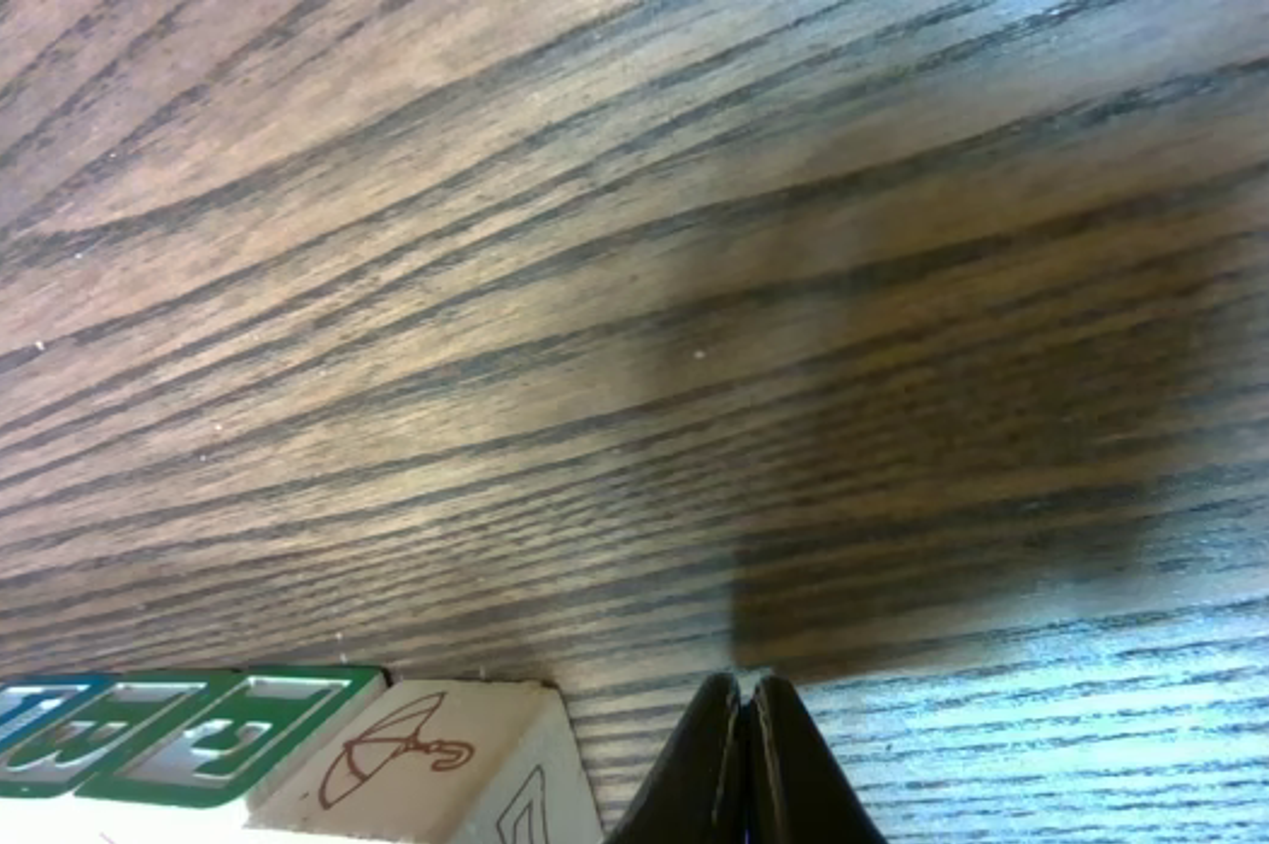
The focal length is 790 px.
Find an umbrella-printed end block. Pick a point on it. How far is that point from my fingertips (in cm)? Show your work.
Where the fingertips would meet: pixel (741, 718), depth: about 9.5 cm
Umbrella-printed end block: pixel (447, 784), depth: about 9.5 cm
Ahead = object depth - fingertip depth = 9.5 - 9.5 = 0.0 cm
Right of the fingertips: about -3.6 cm
Down from the fingertips: about 0.9 cm
Distance = sqrt(ahead^2 + right^2 + down^2) = sqrt(0.0^2 + (-3.6)^2 + 0.9^2) = 3.7 cm
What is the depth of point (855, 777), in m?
0.105
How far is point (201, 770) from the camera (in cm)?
10.4
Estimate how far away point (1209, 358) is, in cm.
7.8
